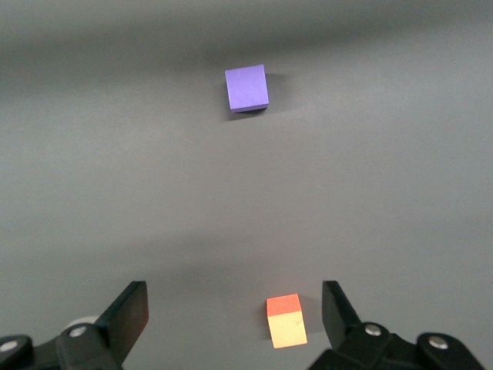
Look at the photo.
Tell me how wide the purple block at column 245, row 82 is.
approximately 5.8 centimetres
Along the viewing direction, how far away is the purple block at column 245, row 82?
approximately 46.1 centimetres
